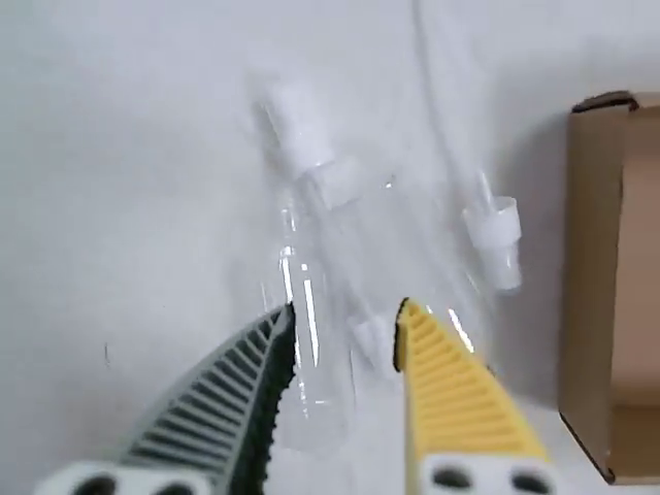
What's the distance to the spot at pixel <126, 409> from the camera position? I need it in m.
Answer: 0.258 m
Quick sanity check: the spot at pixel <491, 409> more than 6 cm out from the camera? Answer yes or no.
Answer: yes
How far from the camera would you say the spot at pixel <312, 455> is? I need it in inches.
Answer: 10.1 in
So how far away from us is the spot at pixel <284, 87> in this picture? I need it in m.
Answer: 0.231 m
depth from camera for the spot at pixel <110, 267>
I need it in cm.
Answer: 24.9 cm
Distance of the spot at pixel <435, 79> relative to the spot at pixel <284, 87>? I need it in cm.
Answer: 7.4 cm
